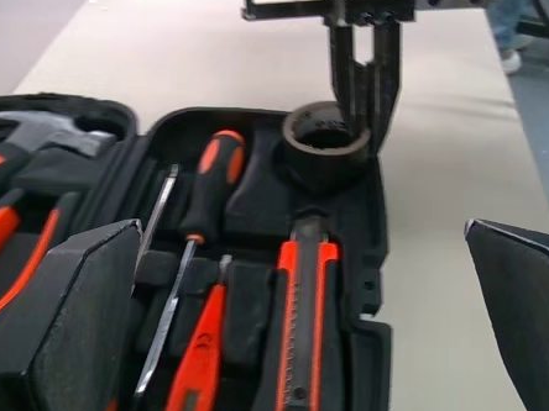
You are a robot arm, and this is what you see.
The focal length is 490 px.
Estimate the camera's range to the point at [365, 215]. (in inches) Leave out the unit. 10.3
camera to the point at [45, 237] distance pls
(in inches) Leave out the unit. 9.7
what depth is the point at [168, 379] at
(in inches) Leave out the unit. 8.3
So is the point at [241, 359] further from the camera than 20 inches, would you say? No.
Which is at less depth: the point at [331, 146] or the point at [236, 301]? point at [236, 301]
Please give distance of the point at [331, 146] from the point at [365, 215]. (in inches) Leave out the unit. 2.1
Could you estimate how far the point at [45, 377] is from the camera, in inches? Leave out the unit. 2.4
